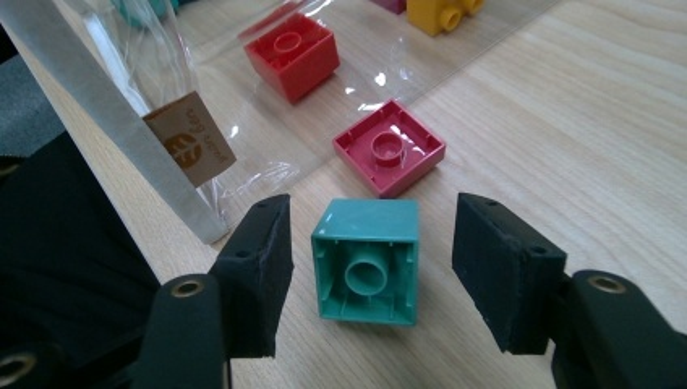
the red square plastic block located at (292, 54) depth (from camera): 154 mm
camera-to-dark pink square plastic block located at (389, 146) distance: 140 mm
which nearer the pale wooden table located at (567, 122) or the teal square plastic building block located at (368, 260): the teal square plastic building block
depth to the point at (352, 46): 180 mm
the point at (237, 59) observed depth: 191 mm
